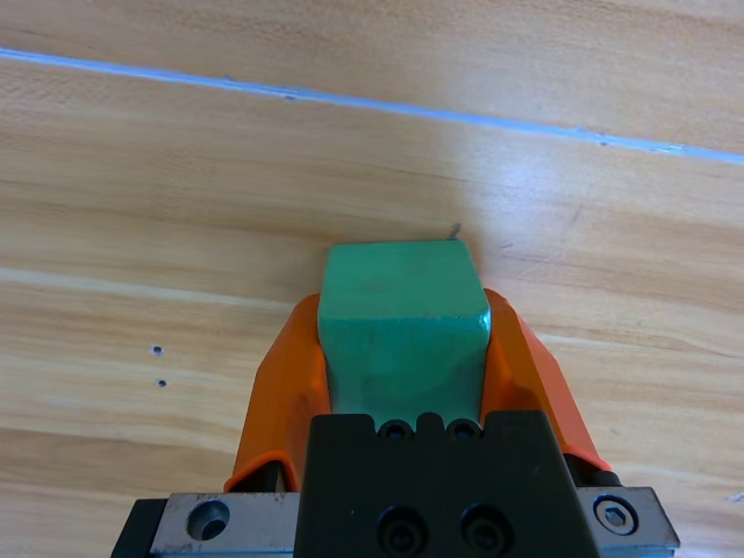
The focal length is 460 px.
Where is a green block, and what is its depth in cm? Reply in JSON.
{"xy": [403, 314], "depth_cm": 10.8}
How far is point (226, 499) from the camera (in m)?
0.076
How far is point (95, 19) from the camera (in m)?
0.110
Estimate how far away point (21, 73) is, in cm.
11.7
